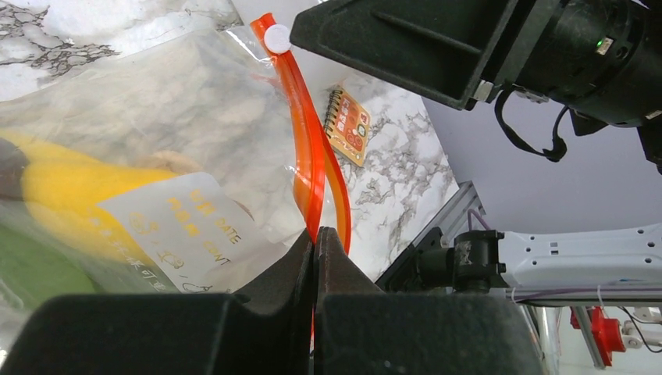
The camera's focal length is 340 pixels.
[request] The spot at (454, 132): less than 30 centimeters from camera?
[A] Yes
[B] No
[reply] [B] No
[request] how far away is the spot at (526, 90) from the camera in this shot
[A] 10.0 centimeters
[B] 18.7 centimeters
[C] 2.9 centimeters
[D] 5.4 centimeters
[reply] [B] 18.7 centimeters
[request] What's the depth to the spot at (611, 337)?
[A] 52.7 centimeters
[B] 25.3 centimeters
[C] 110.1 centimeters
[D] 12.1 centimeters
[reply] [C] 110.1 centimeters
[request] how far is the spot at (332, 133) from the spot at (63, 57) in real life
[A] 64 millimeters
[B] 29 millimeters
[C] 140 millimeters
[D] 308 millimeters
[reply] [D] 308 millimeters
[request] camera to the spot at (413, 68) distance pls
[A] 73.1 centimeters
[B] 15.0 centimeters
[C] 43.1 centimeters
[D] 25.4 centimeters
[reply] [B] 15.0 centimeters
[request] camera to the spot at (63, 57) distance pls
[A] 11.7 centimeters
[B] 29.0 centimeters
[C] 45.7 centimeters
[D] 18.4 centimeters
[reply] [B] 29.0 centimeters
